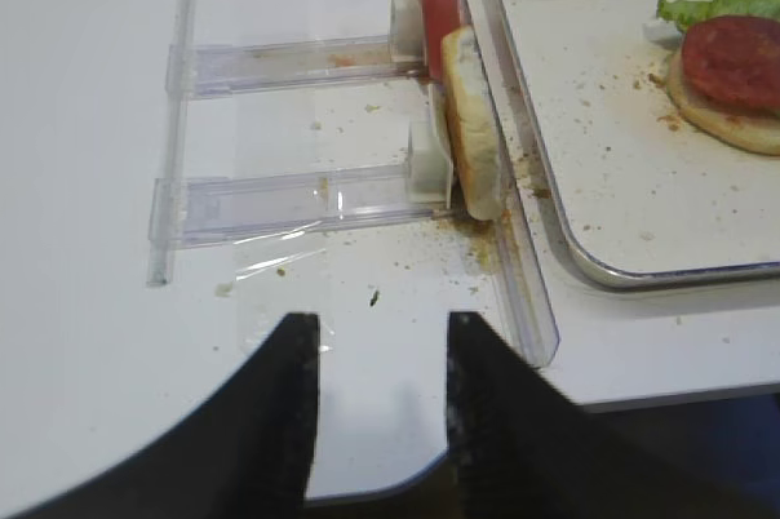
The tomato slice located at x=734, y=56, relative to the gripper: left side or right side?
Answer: Right for the tomato slice located at x=734, y=56.
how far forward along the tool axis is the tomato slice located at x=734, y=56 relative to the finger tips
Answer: Approximately 23.7 centimetres.
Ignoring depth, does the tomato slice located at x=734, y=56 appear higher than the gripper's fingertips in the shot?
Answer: Yes.
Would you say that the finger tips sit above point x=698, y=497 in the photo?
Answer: Yes.
